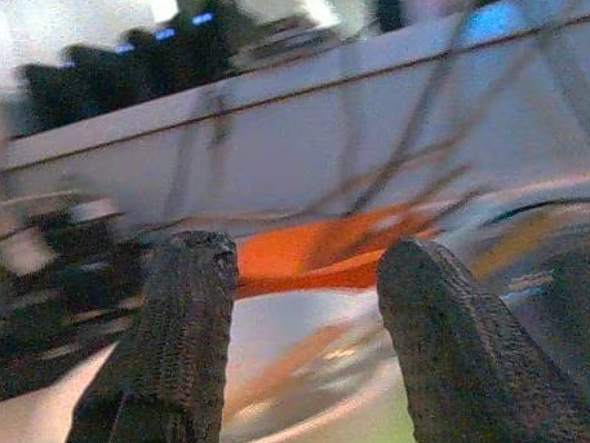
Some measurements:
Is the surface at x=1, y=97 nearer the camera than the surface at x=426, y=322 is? nope
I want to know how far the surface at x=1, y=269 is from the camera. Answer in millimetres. approximately 567 millimeters
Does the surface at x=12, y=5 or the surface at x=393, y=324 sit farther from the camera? the surface at x=12, y=5
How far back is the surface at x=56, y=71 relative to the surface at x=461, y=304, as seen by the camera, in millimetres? approximately 665 millimeters
